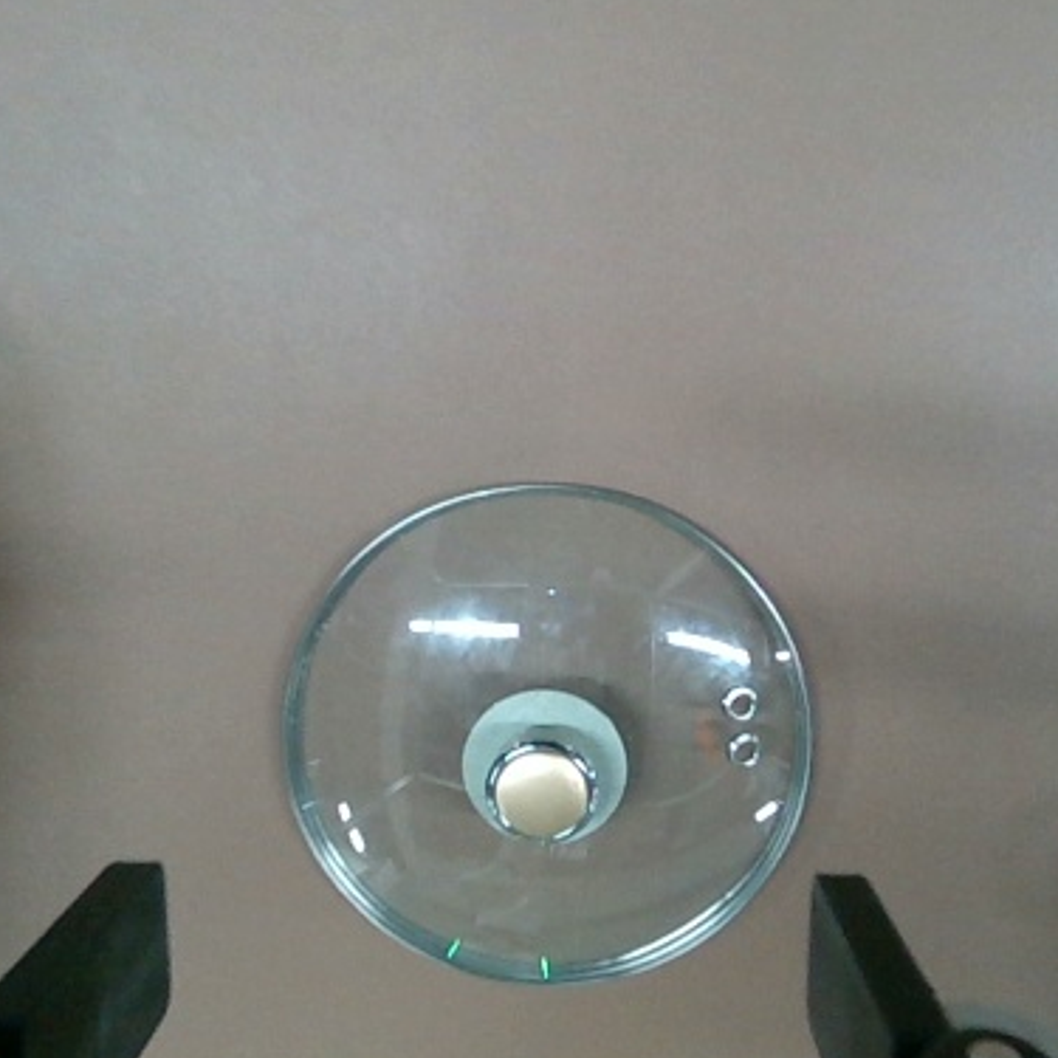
The lid at (554, 726) is approximately 24cm in width.
Measured from the camera, the lid at (554, 726) is 46cm away.
